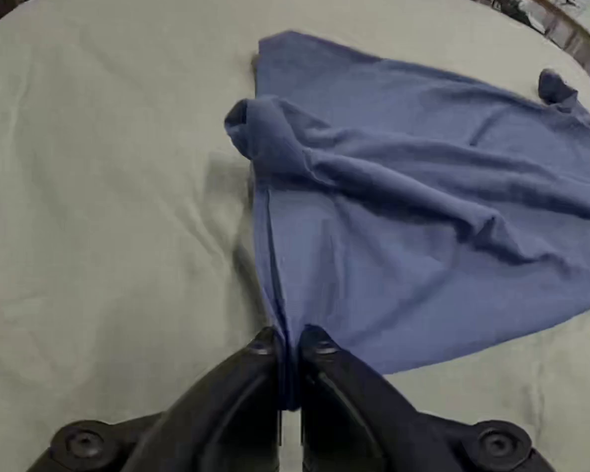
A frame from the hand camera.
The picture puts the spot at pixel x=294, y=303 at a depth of 15 centimeters.
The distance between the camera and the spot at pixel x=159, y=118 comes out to 19 centimeters.
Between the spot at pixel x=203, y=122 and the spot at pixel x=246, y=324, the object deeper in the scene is the spot at pixel x=203, y=122.
